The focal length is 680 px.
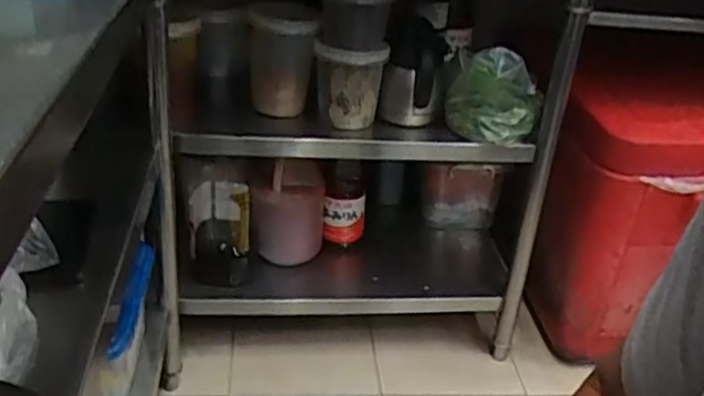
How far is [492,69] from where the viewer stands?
4.114 ft

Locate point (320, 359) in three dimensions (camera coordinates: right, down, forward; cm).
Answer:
(-6.7, 34.0, 143.4)

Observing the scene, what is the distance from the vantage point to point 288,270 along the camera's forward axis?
1473mm

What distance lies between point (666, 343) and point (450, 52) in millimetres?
1273

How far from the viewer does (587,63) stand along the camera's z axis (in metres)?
1.248

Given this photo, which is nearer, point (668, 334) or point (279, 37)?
point (668, 334)

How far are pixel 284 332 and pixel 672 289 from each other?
1.199 meters

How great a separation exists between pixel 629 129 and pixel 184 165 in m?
0.864

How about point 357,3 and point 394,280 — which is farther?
point 394,280

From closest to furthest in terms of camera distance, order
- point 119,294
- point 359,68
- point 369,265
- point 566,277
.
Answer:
point 119,294 → point 359,68 → point 566,277 → point 369,265

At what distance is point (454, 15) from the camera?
1568mm

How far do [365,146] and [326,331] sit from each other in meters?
0.452

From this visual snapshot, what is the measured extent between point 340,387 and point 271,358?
16.5cm

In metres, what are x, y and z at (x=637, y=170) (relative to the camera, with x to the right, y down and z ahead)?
(0.536, -0.052, 1.271)

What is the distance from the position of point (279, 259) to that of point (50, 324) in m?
0.797

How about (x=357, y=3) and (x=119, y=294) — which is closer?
(x=119, y=294)

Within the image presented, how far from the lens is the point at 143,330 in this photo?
1137 millimetres

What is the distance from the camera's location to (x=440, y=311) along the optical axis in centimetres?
141.4

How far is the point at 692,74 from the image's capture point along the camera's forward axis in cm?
129.5

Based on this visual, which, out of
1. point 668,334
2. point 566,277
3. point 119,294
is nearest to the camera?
point 668,334

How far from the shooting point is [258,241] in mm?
1439

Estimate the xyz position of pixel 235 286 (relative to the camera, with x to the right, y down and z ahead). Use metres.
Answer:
(-0.234, 0.179, 1.364)

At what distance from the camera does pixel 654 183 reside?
125.8 cm
